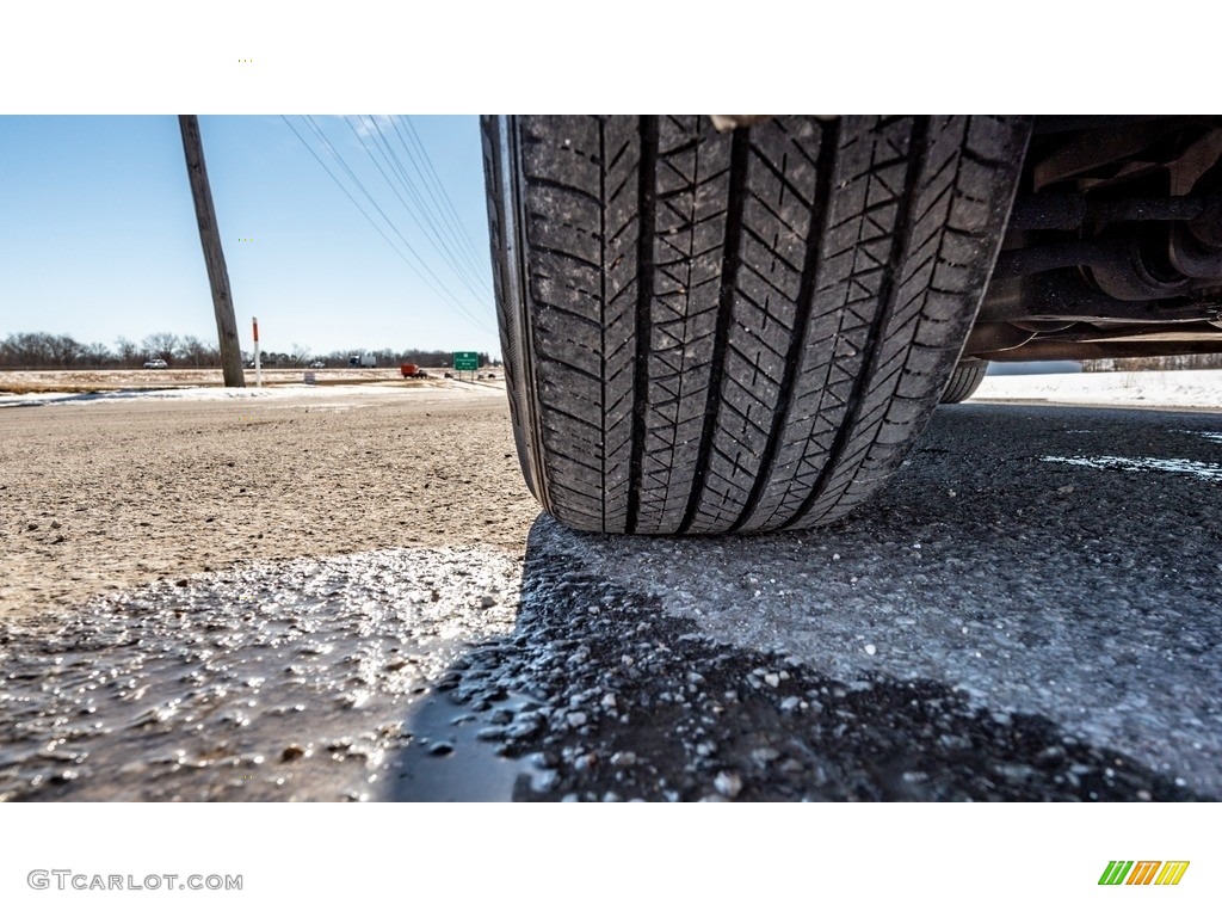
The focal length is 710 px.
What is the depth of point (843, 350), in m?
0.356
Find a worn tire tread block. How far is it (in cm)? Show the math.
Pixel: (733, 307)
Edge pixels: (510, 376), (1005, 219)
Size in pixels = √((1005 − 510)² + (376 − 219)²) = 519 px
Physical size ≈ 25.0 cm
Distance from the camera = focal length × physical size / size in pixels = 710 × 25.0 / 519 = 34.2 cm
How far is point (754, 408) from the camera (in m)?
0.376
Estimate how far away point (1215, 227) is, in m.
0.413
